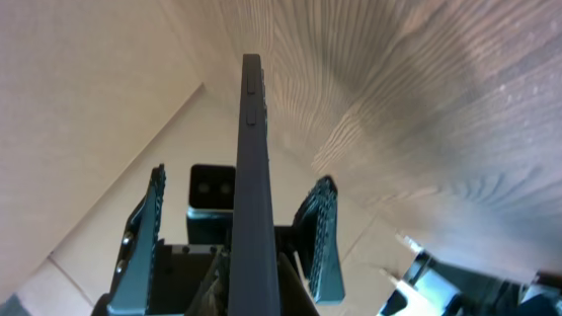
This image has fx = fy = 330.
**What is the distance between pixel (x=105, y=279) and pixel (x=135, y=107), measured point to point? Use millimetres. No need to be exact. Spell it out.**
Five hundred seventeen millimetres.

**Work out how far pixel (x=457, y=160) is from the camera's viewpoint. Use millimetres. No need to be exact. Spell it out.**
Three hundred seventy-one millimetres.

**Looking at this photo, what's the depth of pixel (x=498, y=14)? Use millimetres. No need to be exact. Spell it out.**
One hundred ninety-six millimetres.

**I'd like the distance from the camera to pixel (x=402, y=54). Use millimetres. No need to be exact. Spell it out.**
Two hundred seventy-seven millimetres.

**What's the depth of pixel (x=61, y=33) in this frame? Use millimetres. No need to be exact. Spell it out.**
Four hundred thirty-eight millimetres.

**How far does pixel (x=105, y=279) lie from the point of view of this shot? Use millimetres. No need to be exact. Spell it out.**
Nine hundred three millimetres.

